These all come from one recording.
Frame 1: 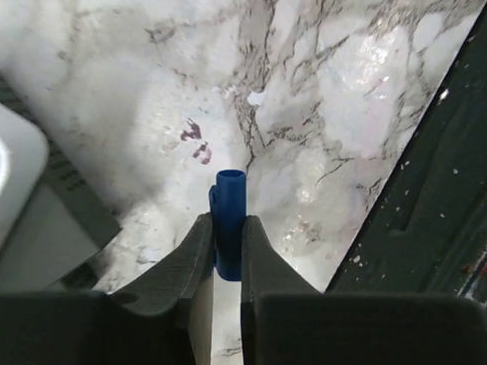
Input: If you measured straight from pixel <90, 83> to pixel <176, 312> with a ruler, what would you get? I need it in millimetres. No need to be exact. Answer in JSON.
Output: {"value_mm": 147}
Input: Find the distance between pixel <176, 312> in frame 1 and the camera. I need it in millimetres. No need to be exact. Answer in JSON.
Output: {"value_mm": 62}
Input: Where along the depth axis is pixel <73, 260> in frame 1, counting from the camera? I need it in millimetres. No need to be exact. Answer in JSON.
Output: {"value_mm": 143}
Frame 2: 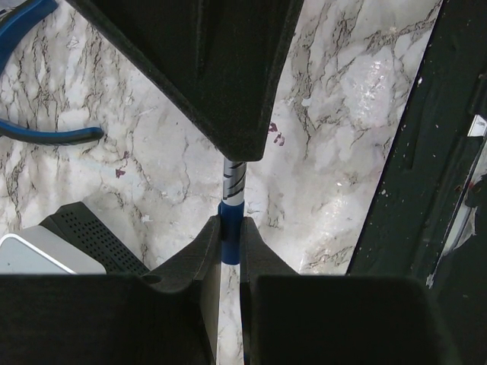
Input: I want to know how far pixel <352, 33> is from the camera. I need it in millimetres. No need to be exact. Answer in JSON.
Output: {"value_mm": 224}
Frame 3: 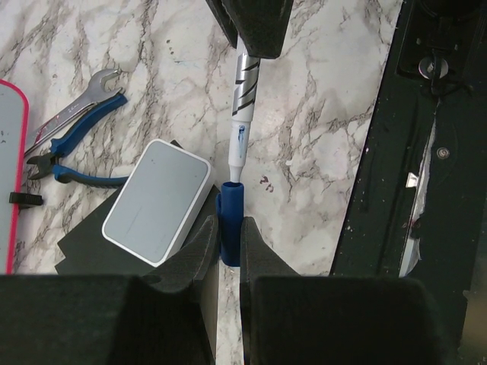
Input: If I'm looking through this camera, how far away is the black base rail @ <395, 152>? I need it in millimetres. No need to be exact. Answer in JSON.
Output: {"value_mm": 319}
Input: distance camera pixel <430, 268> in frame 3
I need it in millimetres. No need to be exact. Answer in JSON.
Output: {"value_mm": 286}
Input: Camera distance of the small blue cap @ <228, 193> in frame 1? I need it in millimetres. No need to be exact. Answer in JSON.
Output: {"value_mm": 137}
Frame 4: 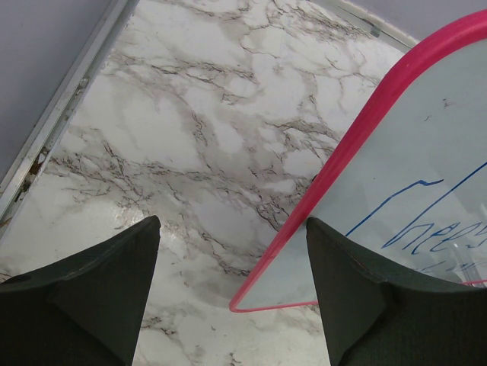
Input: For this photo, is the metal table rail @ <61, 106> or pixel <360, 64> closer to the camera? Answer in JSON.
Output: {"value": "metal table rail @ <61, 106>"}
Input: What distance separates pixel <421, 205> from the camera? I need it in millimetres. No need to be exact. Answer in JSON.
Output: {"value_mm": 152}
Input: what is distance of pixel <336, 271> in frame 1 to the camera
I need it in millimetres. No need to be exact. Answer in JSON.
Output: {"value_mm": 195}
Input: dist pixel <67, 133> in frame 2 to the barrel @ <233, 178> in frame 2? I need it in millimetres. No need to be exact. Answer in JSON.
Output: {"value_mm": 184}
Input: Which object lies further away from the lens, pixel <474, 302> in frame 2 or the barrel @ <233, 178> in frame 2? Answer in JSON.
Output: {"value": "pixel <474, 302> in frame 2"}
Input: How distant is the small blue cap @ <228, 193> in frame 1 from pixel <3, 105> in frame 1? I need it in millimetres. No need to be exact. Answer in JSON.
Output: {"value_mm": 87}
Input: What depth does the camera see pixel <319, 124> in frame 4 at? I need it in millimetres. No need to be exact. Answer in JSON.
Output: {"value_mm": 399}
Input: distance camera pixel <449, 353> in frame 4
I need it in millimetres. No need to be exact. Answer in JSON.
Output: {"value_mm": 51}
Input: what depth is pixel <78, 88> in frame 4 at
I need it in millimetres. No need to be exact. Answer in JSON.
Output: {"value_mm": 335}
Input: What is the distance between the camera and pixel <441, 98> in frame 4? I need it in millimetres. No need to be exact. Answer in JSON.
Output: {"value_mm": 93}
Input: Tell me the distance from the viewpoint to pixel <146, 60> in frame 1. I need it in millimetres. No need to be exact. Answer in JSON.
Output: {"value_mm": 175}
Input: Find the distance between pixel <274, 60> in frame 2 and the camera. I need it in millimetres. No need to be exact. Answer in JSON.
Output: {"value_mm": 83}
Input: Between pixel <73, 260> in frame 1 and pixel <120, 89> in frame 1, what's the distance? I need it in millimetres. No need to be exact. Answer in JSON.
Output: {"value_mm": 80}
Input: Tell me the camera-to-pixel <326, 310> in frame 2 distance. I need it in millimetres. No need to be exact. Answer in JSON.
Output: {"value_mm": 32}
